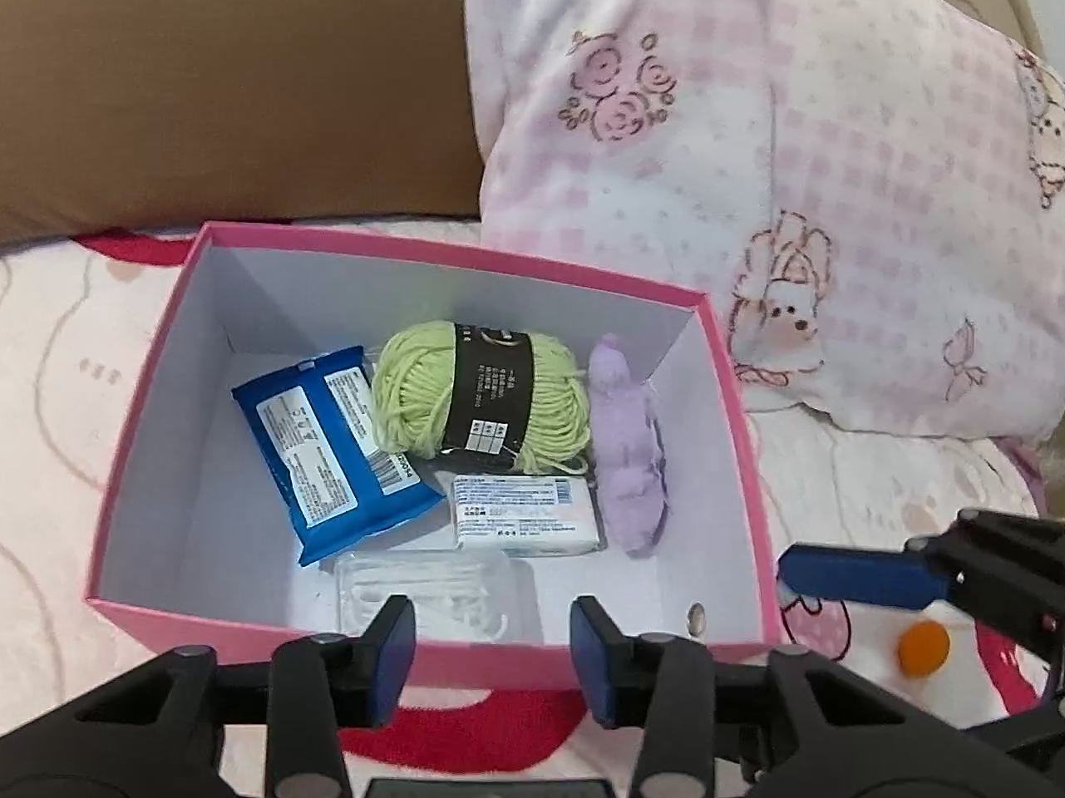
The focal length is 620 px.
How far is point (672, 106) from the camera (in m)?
0.320
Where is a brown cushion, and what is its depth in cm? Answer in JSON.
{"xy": [42, 93], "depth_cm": 29.7}
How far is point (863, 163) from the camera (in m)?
0.339
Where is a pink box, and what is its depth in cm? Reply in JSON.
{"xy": [194, 558], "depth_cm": 30.9}
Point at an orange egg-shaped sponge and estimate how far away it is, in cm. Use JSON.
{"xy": [924, 648], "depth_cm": 34.1}
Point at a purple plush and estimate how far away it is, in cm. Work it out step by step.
Pixel: (624, 435)
Endpoints: (614, 337), (638, 552)
Apparent size = sqrt((638 - 614)^2 + (552 - 337)^2) = 216 px
Real size ≈ 11.8 cm
Distance from the camera = focal length * real size / apparent size = 620 * 11.8 / 216 = 33.9 cm
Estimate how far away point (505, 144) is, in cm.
35.3
